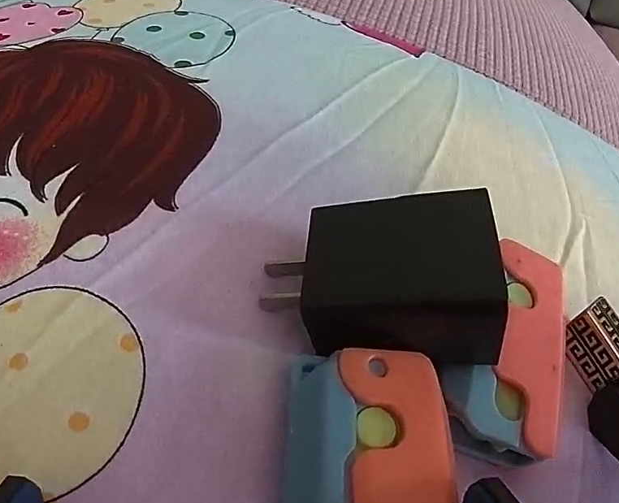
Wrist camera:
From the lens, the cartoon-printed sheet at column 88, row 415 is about 11.2 centimetres away.
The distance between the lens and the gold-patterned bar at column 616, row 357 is 14.1 centimetres.
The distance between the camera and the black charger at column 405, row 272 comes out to 11.9 centimetres.
